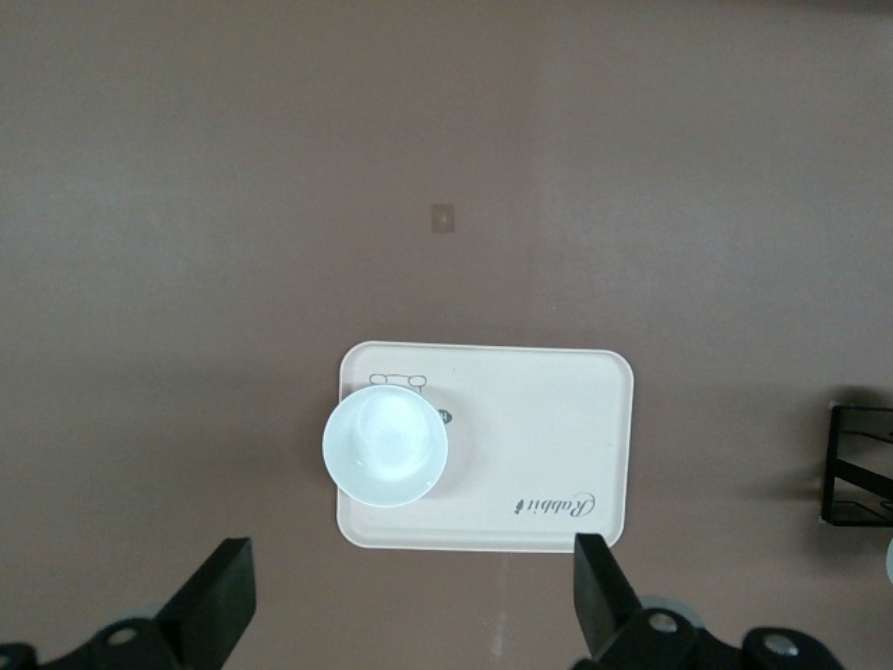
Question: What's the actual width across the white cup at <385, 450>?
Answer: About 119 millimeters

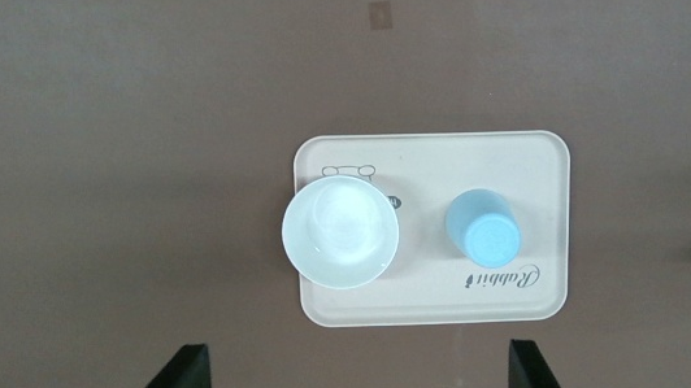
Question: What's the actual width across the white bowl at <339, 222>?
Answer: About 119 millimeters

